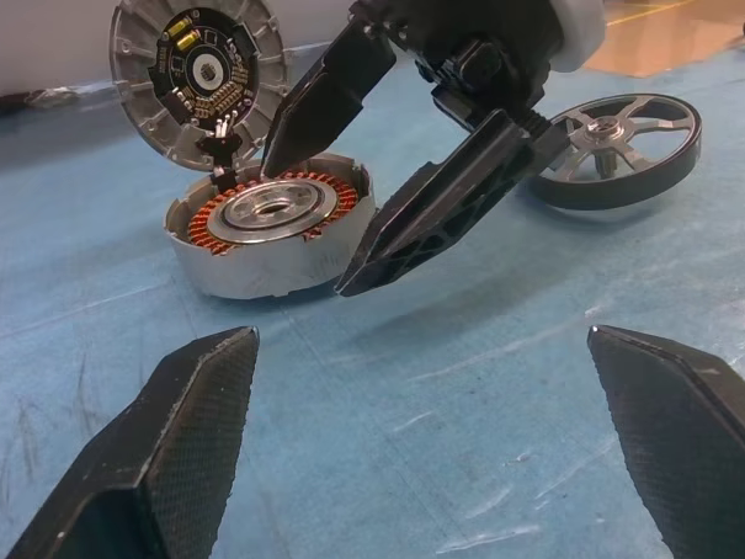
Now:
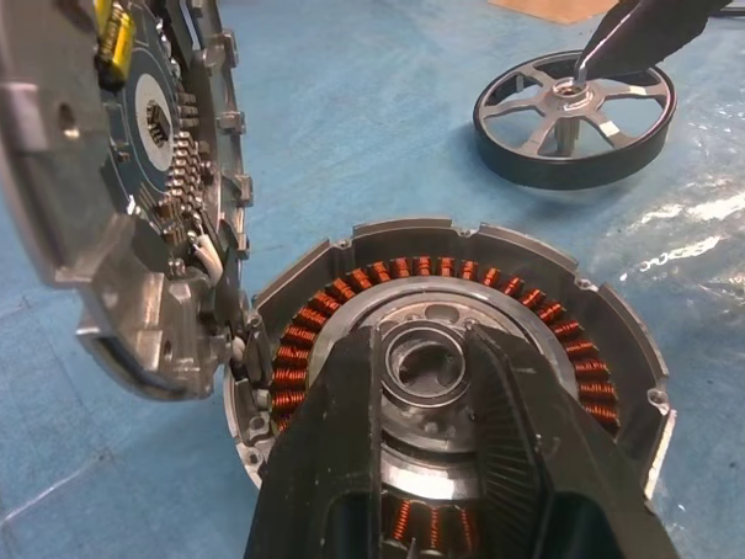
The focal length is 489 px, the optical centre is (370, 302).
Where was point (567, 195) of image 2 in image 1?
[597, 214]
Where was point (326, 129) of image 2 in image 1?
[397, 168]
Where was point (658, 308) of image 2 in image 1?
[653, 299]
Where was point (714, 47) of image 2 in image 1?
out of view
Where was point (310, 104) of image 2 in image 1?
[388, 150]
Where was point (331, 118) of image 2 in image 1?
[403, 160]
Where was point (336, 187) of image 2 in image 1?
hidden
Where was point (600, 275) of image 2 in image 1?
[609, 274]
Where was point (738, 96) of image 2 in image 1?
out of view
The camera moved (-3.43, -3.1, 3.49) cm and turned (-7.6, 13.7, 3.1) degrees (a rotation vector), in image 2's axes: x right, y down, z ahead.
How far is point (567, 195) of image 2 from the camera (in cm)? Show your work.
Match in image 1: (597, 214)
Lens distortion: small
Without the rotation = (597, 214) rotated by (7.6, -13.7, -3.1) degrees = (465, 146)
Disparity in x = 465 - 567 = -102 px
Pixels from centre = 465 - 370 = 95 px
Depth = (focal length * move right - pixels from centre * move ahead) / disparity = (489 * (-3.43) - 95 * 3.49) / (-102) = (-1677.27 - 331.55) / (-102) = -2008.82 / (-102) = 19.7 cm
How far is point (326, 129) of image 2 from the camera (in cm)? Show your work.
Match in image 1: (397, 168)
Lens distortion: small
Without the rotation = (397, 168) rotated by (7.6, -13.7, -3.1) degrees = (268, 94)
Disparity in x = 268 - 326 = -58 px
Pixels from centre = 268 - 370 = -102 px
Depth = (focal length * move right - pixels from centre * move ahead) / disparity = (489 * (-3.43) - (-102) * 3.49) / (-58) = (-1677.27 - (-355.98)) / (-58) = -1321.29 / (-58) = 22.8 cm
